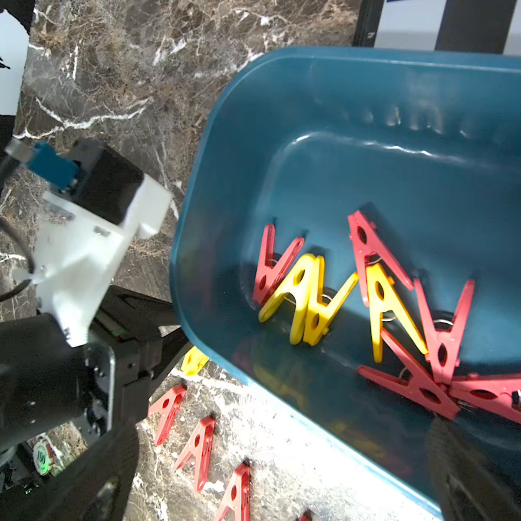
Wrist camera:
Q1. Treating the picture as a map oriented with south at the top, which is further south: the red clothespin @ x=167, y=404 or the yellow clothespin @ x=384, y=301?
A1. The yellow clothespin

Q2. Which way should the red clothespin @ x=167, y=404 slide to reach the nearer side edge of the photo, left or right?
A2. Left

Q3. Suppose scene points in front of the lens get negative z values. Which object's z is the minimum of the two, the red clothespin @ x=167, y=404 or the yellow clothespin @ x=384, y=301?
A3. The red clothespin

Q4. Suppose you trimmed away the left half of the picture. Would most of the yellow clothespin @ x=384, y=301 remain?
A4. Yes

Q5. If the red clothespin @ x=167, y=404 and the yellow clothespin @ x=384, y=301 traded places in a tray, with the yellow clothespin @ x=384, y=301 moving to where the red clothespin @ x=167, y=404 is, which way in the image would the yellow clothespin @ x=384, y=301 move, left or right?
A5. Left

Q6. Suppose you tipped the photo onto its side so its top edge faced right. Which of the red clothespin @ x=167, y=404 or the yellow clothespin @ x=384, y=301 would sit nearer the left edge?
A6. The red clothespin

